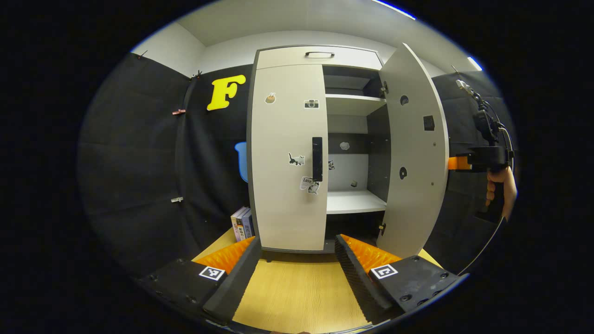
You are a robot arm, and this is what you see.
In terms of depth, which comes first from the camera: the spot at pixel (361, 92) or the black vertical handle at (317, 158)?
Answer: the black vertical handle at (317, 158)
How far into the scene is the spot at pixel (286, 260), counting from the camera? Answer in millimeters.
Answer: Estimated at 593 millimeters.
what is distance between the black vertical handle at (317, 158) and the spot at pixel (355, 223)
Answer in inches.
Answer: Looks like 19.7 inches.
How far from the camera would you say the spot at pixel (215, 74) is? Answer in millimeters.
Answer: Somewhere near 819 millimeters.
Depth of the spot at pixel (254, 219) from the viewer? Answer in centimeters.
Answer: About 52.2 centimeters.
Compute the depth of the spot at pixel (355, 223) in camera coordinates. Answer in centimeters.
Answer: 68.0 centimeters from the camera.
